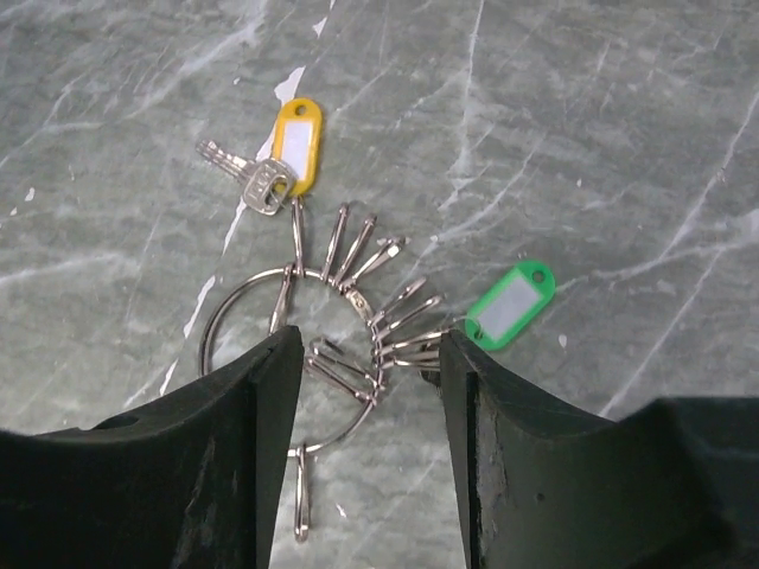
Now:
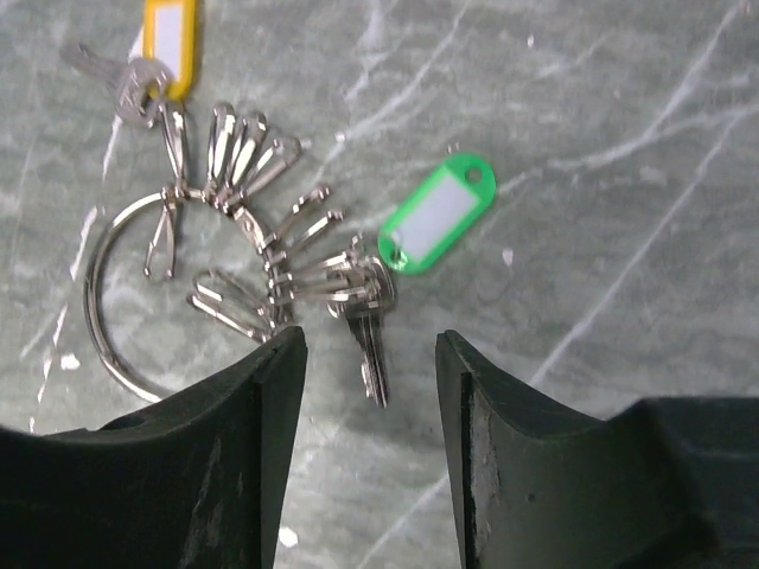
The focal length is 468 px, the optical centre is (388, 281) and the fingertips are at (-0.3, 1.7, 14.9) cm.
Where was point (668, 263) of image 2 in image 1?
[678, 352]
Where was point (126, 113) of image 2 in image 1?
[252, 201]
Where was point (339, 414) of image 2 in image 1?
[425, 465]
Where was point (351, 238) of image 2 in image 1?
[441, 319]
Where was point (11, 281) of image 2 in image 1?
[123, 335]
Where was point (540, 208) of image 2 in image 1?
[586, 305]
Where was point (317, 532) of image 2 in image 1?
out of view
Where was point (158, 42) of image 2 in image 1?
[285, 148]
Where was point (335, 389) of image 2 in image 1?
[421, 443]
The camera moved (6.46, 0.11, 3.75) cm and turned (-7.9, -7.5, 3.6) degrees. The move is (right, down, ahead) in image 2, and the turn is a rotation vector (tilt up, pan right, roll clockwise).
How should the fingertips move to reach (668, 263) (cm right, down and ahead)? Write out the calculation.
In image 1: (678, 352)
Lens distortion: small
With the camera's turn undone = (678, 352) rotated by (7.9, 7.5, -3.6) degrees = (770, 269)
Shift in x = 770 - 668 = 102 px
Pixels from centre = 770 - 388 = 382 px
Depth = (focal length * move right - pixels from centre * move ahead) / shift = (468 * 6.46 - 382 * 3.75) / 102 = (3023.28 - 1432.5) / 102 = 1590.78 / 102 = 15.6 cm
Right of the camera = (x - centre x) * depth / focal length = (668 - 388) * 15.6 / 468 = 9.3 cm
Down from the camera = (y - centre y) * depth / focal length = (263 - 281) * 15.6 / 468 = -0.6 cm
Offset = (right, down, depth) - fingertips = (9.3, -0.6, 15.6) - (-0.3, 1.7, 14.9) = (9.6, -2.3, 0.7) cm
Between the fingers? no
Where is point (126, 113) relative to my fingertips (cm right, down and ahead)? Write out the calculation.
In image 1: (252, 201)
Lens distortion: small
With the camera's turn undone = (252, 201) rotated by (7.9, 7.5, -3.6) degrees = (306, 143)
Shift in x = 306 - 126 = 180 px
Pixels from centre = 306 - 388 = -82 px
Depth = (focal length * move right - pixels from centre * move ahead) / shift = (468 * 6.46 - (-82) * 3.75) / 180 = (3023.28 - (-307.5)) / 180 = 3330.78 / 180 = 18.5 cm
Right of the camera: about -10.5 cm
Down from the camera: about -6.7 cm
Offset = (right, down, depth) - fingertips = (-10.5, -6.7, 18.5) - (-0.3, 1.7, 14.9) = (-10.2, -8.4, 3.6) cm
Between the fingers? no
